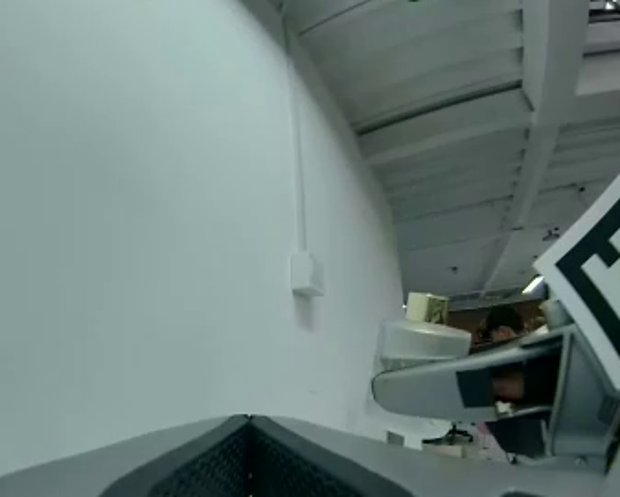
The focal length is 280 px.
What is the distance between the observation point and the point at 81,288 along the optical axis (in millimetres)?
211

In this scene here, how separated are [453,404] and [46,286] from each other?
0.319 metres

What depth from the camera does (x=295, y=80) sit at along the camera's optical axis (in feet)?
3.096

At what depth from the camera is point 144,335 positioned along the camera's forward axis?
263 millimetres

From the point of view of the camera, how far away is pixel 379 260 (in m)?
1.589

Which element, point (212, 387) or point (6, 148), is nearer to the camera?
point (6, 148)

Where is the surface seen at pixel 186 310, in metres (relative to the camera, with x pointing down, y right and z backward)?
(0.079, -0.157, -0.327)

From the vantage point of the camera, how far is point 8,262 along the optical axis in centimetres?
15.1

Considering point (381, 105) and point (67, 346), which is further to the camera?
point (381, 105)

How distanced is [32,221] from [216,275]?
25.2cm

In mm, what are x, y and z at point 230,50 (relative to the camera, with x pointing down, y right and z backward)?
(-474, -164, -577)

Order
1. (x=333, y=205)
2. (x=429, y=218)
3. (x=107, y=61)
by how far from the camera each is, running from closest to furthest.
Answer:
(x=107, y=61) < (x=333, y=205) < (x=429, y=218)

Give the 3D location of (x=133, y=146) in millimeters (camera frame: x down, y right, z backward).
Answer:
(-136, -216, -299)

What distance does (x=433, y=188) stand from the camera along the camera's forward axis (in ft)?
8.239

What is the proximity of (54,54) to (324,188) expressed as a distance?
79.1cm

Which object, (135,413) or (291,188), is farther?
(291,188)

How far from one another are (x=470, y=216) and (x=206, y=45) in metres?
3.118

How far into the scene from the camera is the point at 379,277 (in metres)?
1.512

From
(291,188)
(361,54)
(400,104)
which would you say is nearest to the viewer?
(291,188)

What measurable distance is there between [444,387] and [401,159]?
7.288ft

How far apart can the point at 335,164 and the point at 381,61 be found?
0.731 metres

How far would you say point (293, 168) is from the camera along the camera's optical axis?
2.402 ft

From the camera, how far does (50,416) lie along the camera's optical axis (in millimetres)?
150
